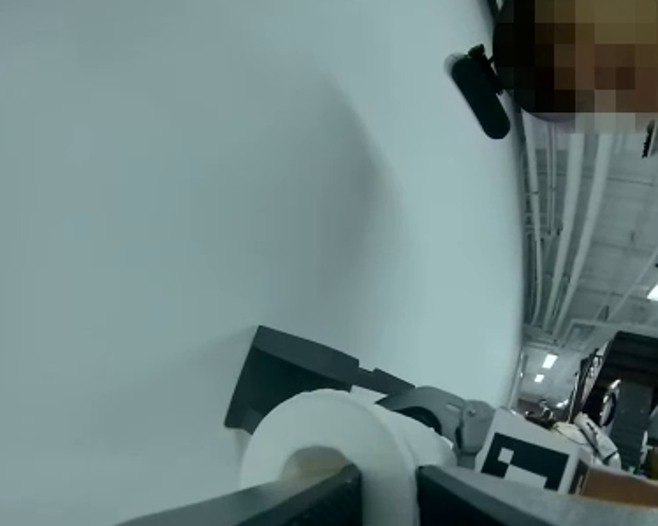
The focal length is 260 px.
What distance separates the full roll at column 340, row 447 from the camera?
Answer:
About 9.0 centimeters.
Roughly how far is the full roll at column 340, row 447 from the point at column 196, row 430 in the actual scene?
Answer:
About 16.4 centimeters.
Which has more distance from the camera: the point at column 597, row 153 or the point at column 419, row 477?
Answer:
The point at column 597, row 153.
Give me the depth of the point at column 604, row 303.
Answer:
About 202.8 centimeters.
